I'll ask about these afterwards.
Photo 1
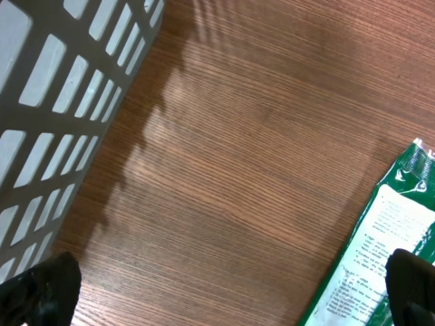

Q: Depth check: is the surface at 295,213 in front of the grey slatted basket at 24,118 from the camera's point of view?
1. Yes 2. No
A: 2
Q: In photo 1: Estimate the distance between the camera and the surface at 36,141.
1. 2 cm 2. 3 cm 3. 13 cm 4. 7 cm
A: 3
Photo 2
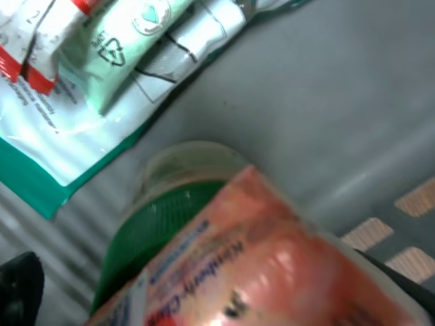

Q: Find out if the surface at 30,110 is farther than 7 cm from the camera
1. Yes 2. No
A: 1
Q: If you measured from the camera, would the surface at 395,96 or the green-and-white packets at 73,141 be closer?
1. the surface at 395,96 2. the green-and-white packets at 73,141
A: 2
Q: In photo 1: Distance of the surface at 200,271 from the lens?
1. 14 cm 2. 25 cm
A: 2
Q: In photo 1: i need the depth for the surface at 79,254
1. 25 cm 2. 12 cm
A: 1
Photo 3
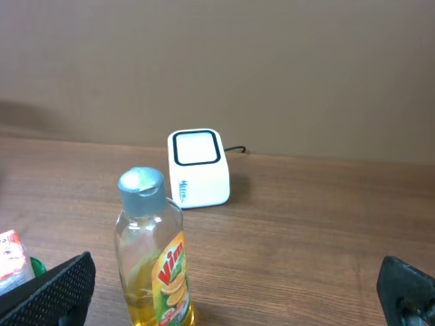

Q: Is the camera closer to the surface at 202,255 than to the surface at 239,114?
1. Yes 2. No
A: 1
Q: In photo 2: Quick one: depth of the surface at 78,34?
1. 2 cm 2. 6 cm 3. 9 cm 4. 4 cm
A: 3
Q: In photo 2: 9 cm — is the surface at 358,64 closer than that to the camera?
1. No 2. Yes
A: 1
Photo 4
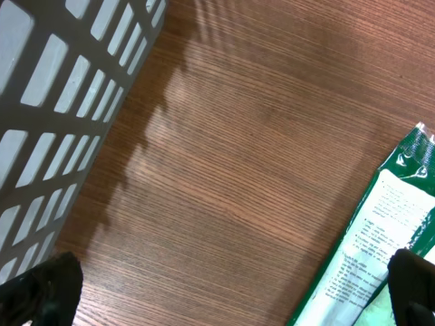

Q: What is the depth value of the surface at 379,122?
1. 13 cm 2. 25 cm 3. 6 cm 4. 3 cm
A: 2
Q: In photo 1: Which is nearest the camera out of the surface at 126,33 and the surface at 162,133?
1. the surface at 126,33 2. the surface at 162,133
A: 1
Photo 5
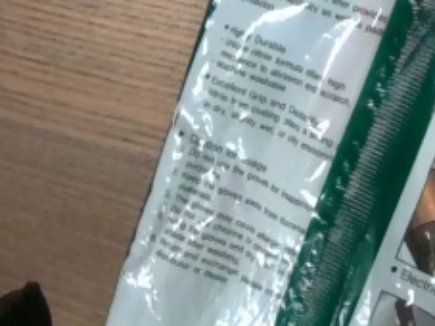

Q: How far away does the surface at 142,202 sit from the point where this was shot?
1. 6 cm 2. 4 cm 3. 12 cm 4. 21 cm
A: 4
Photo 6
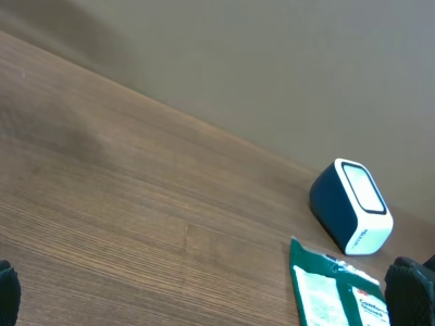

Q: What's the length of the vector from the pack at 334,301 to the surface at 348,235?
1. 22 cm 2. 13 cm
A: 2
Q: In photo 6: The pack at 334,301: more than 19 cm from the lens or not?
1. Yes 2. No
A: 1
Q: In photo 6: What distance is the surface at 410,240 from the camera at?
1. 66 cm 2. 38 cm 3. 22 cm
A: 1
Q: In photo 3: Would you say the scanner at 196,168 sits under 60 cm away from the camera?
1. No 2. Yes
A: 2
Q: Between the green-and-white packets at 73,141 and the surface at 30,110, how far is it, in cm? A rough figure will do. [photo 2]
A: 2 cm.
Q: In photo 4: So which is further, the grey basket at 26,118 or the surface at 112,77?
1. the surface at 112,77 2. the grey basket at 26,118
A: 1
